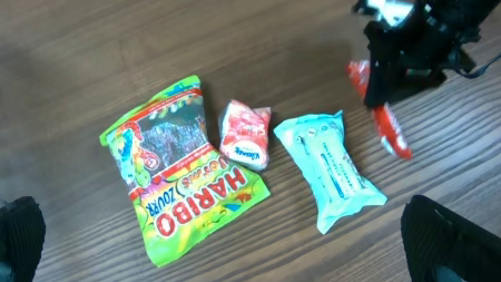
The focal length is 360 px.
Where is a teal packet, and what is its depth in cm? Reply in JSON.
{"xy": [311, 133], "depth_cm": 40.4}
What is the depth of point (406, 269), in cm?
37.3
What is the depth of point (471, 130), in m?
0.435
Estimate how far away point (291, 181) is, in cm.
41.5
